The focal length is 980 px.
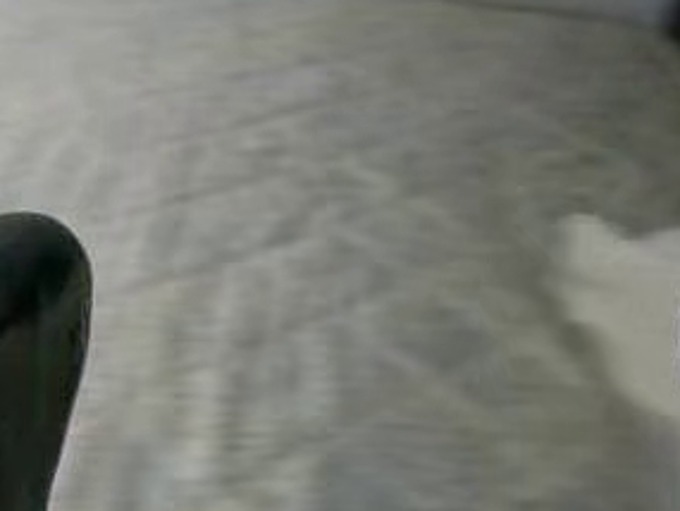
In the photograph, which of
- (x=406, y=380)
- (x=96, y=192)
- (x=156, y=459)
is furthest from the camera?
(x=96, y=192)

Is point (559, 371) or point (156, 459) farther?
point (559, 371)

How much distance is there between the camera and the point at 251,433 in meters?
0.624

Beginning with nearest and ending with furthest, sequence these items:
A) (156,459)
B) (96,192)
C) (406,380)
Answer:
(156,459) < (406,380) < (96,192)

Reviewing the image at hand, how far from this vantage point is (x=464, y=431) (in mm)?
658

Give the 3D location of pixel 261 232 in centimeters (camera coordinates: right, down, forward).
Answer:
(-6.6, -2.0, 81.9)

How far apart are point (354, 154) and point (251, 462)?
430 millimetres

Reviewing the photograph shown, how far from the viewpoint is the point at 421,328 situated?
74.6 centimetres

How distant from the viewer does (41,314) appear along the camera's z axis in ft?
0.285

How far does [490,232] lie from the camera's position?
2.869 feet

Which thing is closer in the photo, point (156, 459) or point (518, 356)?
point (156, 459)

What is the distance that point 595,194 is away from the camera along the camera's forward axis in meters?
0.963

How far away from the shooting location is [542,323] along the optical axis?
2.538 ft

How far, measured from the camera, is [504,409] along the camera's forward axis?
68.3cm

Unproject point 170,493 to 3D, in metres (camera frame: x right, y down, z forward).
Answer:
(-0.100, 0.140, 0.575)

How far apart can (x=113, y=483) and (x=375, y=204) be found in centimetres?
39.9

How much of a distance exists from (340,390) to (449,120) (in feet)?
1.543

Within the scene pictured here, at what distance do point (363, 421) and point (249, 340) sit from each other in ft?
0.353

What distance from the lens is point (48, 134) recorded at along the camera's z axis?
90.5cm

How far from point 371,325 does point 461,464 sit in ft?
0.478

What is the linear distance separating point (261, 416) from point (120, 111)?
445 mm

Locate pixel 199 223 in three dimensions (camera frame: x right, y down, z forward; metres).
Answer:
(-0.119, -0.028, 0.818)
